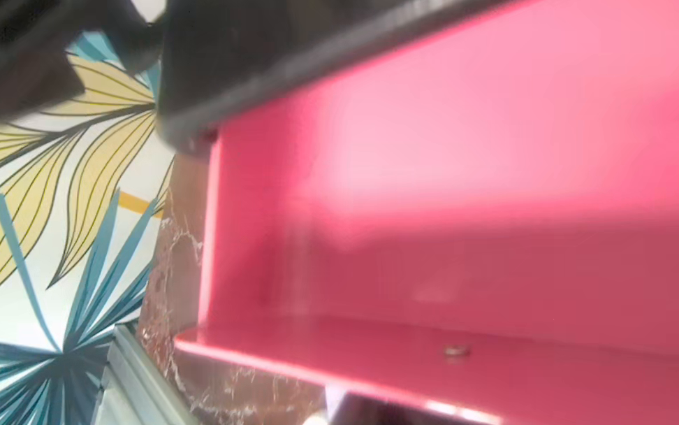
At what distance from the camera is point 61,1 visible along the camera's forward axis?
4.29 inches

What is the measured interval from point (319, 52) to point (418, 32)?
0.023m

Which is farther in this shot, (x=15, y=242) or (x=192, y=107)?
(x=15, y=242)

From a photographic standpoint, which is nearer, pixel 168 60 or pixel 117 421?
pixel 168 60

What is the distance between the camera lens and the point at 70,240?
25.74 inches

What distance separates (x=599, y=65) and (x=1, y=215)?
658 millimetres

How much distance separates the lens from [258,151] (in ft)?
0.505

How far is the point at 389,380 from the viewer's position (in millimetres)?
92

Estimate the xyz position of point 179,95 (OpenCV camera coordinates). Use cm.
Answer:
(-4.0, -2.9, 13.3)

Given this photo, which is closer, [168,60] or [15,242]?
[168,60]

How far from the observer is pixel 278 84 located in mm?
99

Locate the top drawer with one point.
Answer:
[664,154]

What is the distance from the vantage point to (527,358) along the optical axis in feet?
0.308

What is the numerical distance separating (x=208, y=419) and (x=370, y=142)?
17.11 inches

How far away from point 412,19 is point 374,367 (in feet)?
0.214

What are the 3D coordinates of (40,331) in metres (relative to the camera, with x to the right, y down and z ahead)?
(-0.329, 0.118, 0.667)

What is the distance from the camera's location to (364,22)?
0.255ft

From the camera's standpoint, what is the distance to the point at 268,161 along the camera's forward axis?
0.156 meters
